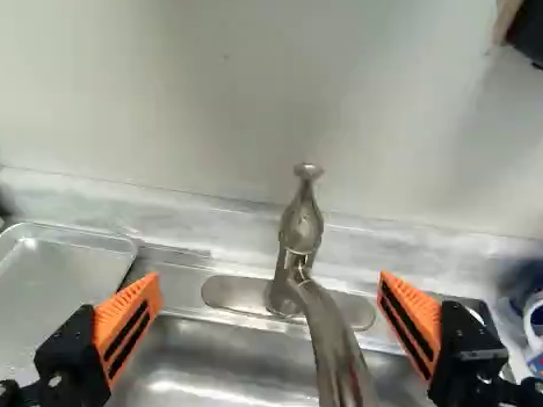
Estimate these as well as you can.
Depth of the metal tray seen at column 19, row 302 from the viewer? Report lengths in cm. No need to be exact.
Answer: Its depth is about 39cm.
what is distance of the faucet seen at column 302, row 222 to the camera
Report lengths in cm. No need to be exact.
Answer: It's about 28cm away.
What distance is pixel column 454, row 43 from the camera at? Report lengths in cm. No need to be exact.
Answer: I'd estimate 25cm.
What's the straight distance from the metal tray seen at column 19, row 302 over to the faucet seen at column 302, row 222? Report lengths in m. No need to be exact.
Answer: Looks like 0.44m.
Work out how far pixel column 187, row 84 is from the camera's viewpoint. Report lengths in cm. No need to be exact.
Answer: Pixel column 187, row 84 sits about 31cm away.
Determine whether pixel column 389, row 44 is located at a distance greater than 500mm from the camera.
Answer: nope
